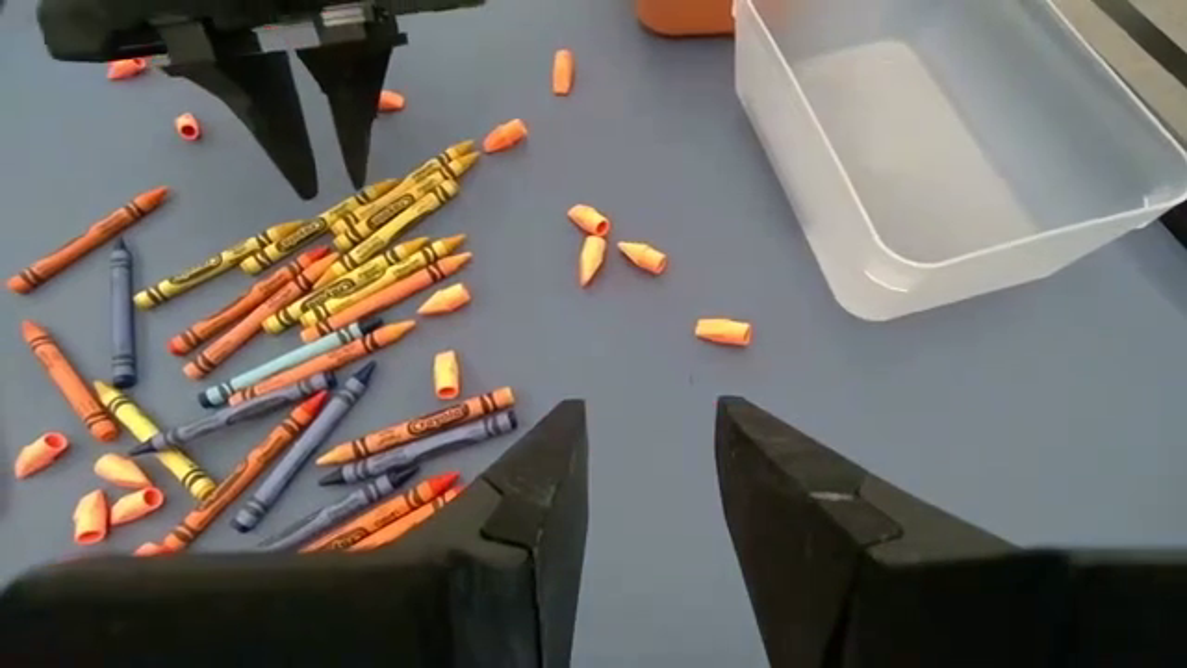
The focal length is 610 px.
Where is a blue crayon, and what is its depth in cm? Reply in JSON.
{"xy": [353, 390], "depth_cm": 28.1}
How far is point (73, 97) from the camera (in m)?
0.385
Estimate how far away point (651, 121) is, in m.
0.340
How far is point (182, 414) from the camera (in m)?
0.288
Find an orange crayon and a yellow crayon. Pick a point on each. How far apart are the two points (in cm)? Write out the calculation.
Orange crayon: at (485, 405), depth ≈ 27.2 cm
Yellow crayon: at (188, 472), depth ≈ 26.8 cm
Gap in the image plane ≈ 13.6 cm
Depth gap = 27.2 - 26.8 = 0.4 cm
Total distance = √(gap in the image plane² + depth gap²) = √(13.6² + 0.4²) = 13.6 cm
